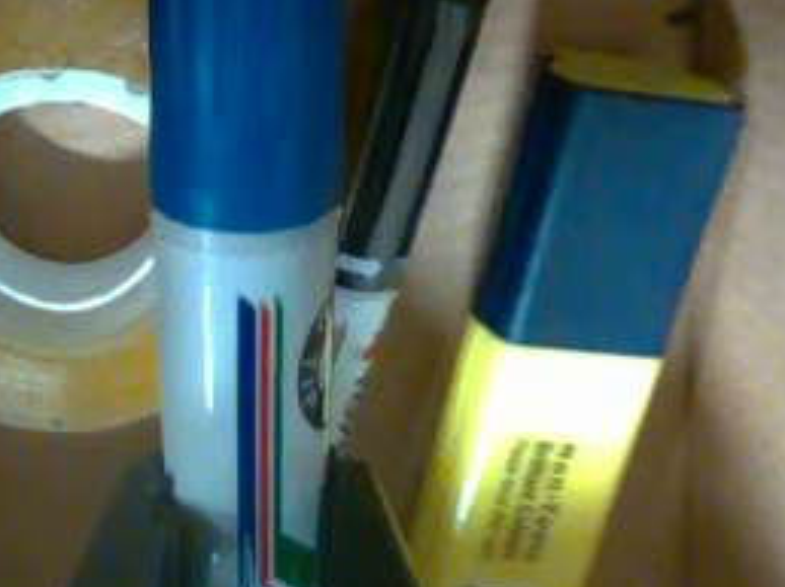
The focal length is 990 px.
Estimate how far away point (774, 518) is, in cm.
13.0
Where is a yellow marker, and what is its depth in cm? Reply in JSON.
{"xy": [631, 123], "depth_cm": 11.1}
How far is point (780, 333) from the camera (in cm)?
12.2
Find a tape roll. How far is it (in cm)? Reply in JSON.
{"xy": [7, 329], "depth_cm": 11.9}
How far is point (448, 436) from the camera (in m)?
0.14
